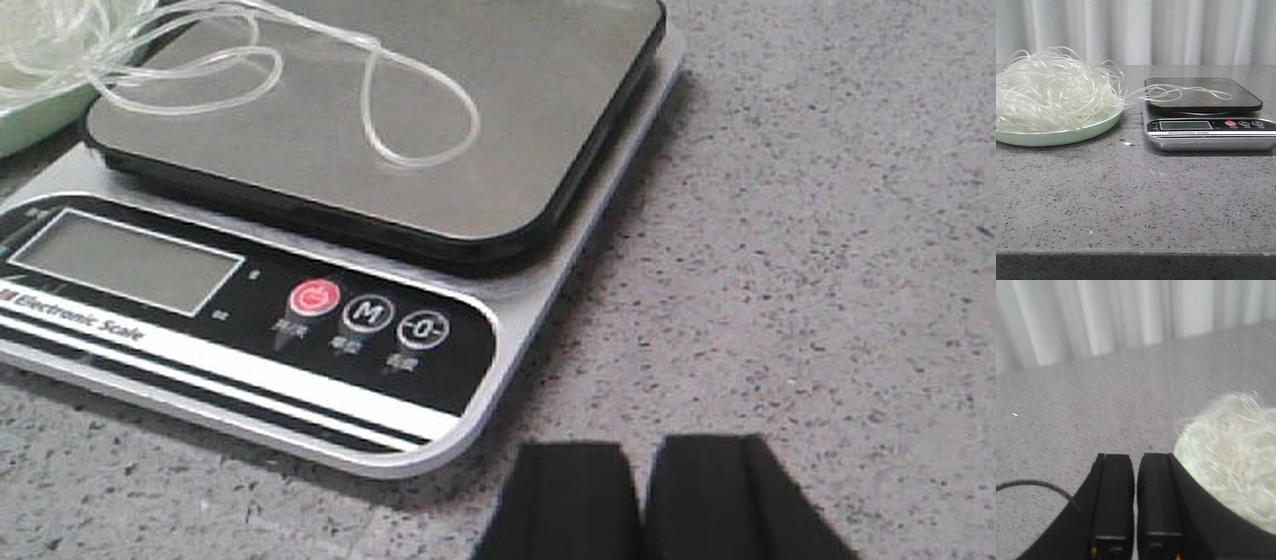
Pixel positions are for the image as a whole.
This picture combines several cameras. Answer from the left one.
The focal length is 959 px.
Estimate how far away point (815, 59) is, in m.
0.378
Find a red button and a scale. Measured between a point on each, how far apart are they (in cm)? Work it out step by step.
Red button: pixel (309, 303), depth ≈ 23.7 cm
Scale: pixel (354, 195), depth ≈ 24.7 cm
Difference across the image ≈ 2.8 cm
Depth difference = 24.7 − 23.7 = 1.0 cm
Straight-line distance = √(difference across the image² + depth difference²) = √(2.8² + 1.0²) = 3.0 cm
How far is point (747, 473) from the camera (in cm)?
10.0
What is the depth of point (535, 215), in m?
0.245
